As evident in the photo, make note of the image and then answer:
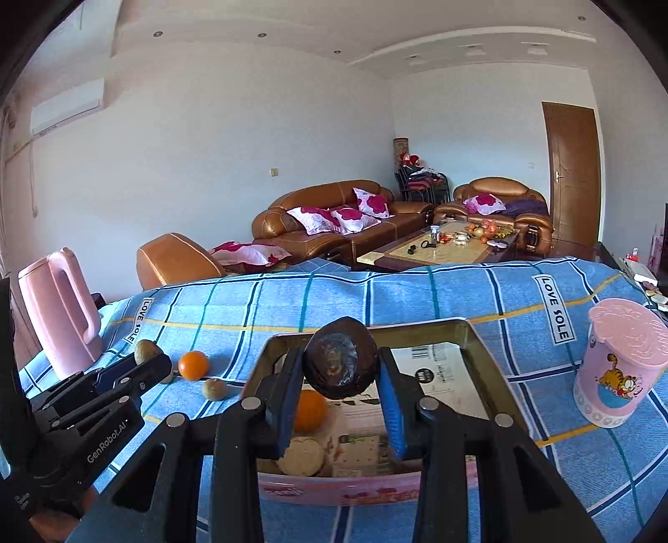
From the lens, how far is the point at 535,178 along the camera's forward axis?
2.686 meters

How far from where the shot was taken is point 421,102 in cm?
333.5

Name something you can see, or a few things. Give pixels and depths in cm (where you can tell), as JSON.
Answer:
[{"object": "pale round slice", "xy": [302, 456], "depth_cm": 14.1}, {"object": "tin box", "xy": [487, 355], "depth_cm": 18.2}, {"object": "pink cartoon cup", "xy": [618, 368]}]

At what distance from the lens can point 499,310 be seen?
253 millimetres

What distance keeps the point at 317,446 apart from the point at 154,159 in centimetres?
251.6

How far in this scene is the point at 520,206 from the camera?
2.491 meters

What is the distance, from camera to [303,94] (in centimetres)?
253.6

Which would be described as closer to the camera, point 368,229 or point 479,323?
point 479,323

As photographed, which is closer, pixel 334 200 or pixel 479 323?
pixel 479 323

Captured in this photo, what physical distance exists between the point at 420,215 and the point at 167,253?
280.7 centimetres

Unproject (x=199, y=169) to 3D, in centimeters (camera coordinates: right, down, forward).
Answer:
(-129.1, -111.1, 197.7)

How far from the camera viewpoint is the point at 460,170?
3437mm

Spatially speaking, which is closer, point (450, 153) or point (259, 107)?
point (259, 107)

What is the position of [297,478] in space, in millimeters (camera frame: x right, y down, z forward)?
(-22, 106, 113)

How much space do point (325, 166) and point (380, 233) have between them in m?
1.317

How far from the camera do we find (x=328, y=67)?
2.640m

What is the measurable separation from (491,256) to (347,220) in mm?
1466

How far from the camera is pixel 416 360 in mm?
248
